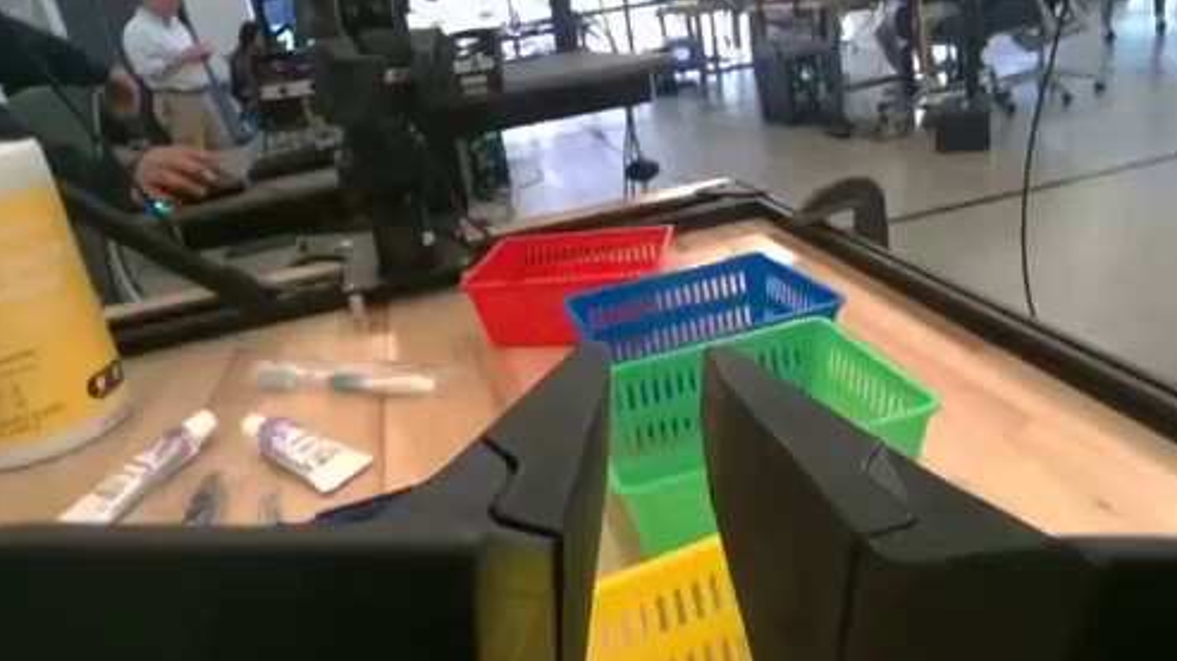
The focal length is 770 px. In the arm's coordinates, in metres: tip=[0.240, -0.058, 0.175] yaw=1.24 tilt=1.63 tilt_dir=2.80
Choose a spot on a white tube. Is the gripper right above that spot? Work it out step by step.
White tube: at (302, 452)
Going straight down, the gripper lands: below the picture
Offset right in the picture ≈ -0.219 m
Offset up in the picture ≈ 0.313 m
Picture right, in the arm's axes = (cos(yaw), sin(yaw)) = (cos(1.24), sin(1.24)) = (0.325, 0.946)
Picture up, in the arm's axes = (-sin(yaw), cos(yaw)) = (-0.946, 0.325)
Move = offset right × picture right + offset up × picture up = -0.219 × (0.325, 0.946) + 0.313 × (-0.946, 0.325) = (-0.367, -0.105) m
New position = tip + move = (0.240, -0.058) + (-0.367, -0.105) = (-0.127, -0.163) m
Length of the move = √((-0.367)² + (-0.105)²) = 0.382 m
Lined up (within 0.02 m)? 0.382 ≥ 0.02, so no
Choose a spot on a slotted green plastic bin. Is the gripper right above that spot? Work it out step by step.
Slotted green plastic bin: at (805, 351)
Going straight down, the gripper lands: below the picture
Offset right in the picture ≈ 0.086 m
Offset up in the picture ≈ 0.296 m
Picture right, in the arm's axes = (cos(yaw), sin(yaw)) = (cos(1.24), sin(1.24)) = (0.325, 0.946)
Picture up, in the arm's axes = (-sin(yaw), cos(yaw)) = (-0.946, 0.325)
Move = offset right × picture right + offset up × picture up = 0.086 × (0.325, 0.946) + 0.296 × (-0.946, 0.325) = (-0.252, 0.178) m
New position = tip + move = (0.240, -0.058) + (-0.252, 0.178) = (-0.012, 0.120) m
Length of the move = √((-0.252)² + 0.178²) = 0.309 m
Lined up (within 0.02 m)? 0.309 ≥ 0.02, so no
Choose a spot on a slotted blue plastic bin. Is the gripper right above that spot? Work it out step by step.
Slotted blue plastic bin: at (652, 316)
Going straight down, the gripper lands: below the picture
Offset right in the picture ≈ 0.005 m
Offset up in the picture ≈ 0.405 m
Picture right, in the arm's axes = (cos(yaw), sin(yaw)) = (cos(1.24), sin(1.24)) = (0.325, 0.946)
Picture up, in the arm's axes = (-sin(yaw), cos(yaw)) = (-0.946, 0.325)
Move = offset right × picture right + offset up × picture up = 0.005 × (0.325, 0.946) + 0.405 × (-0.946, 0.325) = (-0.382, 0.136) m
New position = tip + move = (0.240, -0.058) + (-0.382, 0.136) = (-0.142, 0.078) m
Length of the move = √((-0.382)² + 0.136²) = 0.405 m
Lined up (within 0.02 m)? 0.405 ≥ 0.02, so no
